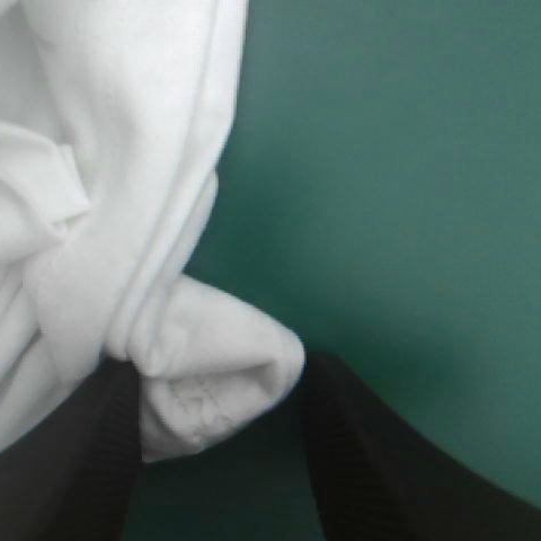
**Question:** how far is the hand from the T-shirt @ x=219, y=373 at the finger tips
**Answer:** 0.7 cm

